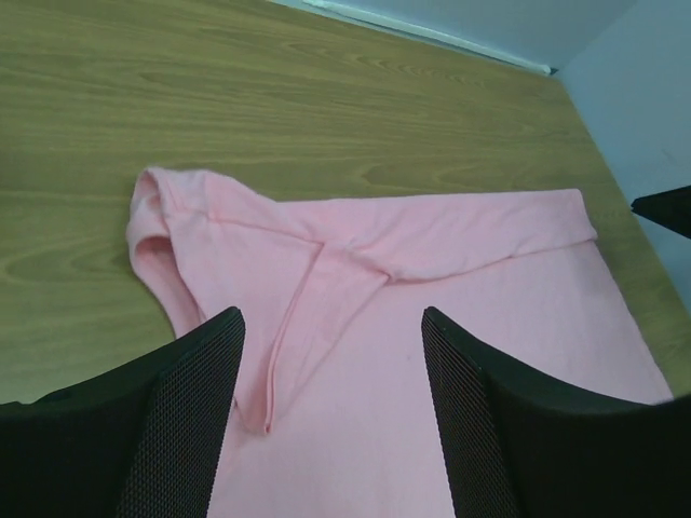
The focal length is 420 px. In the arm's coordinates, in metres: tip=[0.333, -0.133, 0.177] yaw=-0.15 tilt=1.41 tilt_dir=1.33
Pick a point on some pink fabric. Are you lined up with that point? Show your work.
Pink fabric: at (332, 281)
Where the gripper would land if lowered vertically: (220, 397)
Offset right in the image: about 0.077 m
Offset up in the image: about 0.102 m
Image right, in the arm's axes = (cos(yaw), sin(yaw)) = (cos(-0.15), sin(-0.15)) = (0.989, -0.149)
Image up, in the arm's axes = (-sin(yaw), cos(yaw)) = (0.149, 0.989)
Move = offset right * image right + offset up * image up = 0.077 * (0.989, -0.149) + 0.102 * (0.149, 0.989) = (0.091, 0.089) m
New position = tip + move = (0.333, -0.133) + (0.091, 0.089) = (0.424, -0.044) m
Length of the move = sqrt(0.091^2 + 0.089^2) = 0.127 m
Lined up (within 0.02 m)? 0.127 >= 0.02, so no
